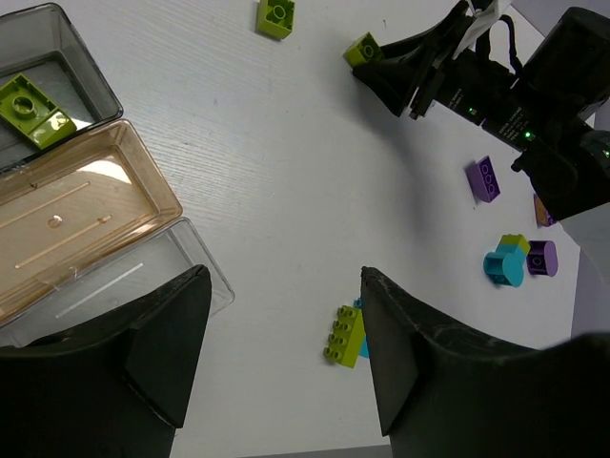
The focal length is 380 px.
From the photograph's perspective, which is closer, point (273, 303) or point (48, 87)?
point (48, 87)

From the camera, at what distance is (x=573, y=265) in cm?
73.4

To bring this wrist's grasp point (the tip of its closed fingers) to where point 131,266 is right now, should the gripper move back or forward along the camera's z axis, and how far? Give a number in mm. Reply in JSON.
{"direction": "forward", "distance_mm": 177}

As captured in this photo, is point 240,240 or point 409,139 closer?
point 240,240

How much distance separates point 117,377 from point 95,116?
296mm

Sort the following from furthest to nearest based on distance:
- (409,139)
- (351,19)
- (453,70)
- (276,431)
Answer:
(409,139)
(351,19)
(276,431)
(453,70)

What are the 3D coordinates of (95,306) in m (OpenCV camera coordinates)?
(-0.170, 0.062, 0.313)

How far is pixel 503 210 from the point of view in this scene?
2.000 ft

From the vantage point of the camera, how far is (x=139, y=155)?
0.938ft

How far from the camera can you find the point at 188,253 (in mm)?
351

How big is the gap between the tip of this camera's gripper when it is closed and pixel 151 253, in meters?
0.22

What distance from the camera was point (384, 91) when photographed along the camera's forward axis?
426 mm

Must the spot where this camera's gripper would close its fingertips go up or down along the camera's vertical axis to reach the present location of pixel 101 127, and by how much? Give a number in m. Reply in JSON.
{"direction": "up", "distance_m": 0.090}

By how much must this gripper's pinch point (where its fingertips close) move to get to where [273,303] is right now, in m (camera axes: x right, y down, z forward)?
(-0.021, 0.059, 0.249)

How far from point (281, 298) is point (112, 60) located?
273mm

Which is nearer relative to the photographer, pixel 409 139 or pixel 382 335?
pixel 382 335

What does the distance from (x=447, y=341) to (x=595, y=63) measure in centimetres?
34.2

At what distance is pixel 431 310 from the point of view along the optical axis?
0.321 ft

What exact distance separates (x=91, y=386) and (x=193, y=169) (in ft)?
1.01

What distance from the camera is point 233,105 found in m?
0.37

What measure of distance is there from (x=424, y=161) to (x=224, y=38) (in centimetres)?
30.1

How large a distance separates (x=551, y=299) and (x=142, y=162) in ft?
2.42

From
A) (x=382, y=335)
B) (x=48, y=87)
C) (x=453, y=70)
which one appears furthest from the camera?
(x=453, y=70)

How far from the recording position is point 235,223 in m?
0.38

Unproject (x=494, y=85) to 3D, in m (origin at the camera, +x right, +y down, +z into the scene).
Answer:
(0.187, -0.140, 0.354)

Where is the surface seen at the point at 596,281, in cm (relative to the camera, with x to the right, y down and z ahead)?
(60.9, 9.8, 75.5)

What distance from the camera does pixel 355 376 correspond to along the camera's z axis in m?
0.46
